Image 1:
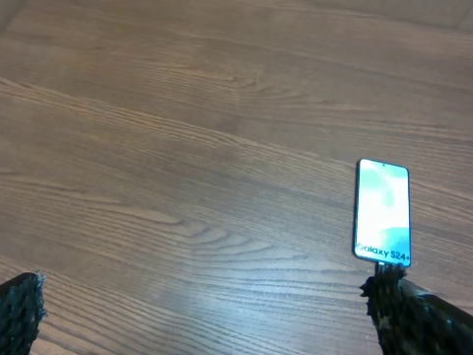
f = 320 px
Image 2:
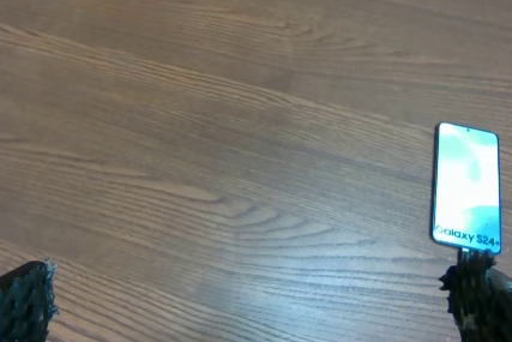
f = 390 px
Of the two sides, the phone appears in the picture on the right.
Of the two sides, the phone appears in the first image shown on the right.
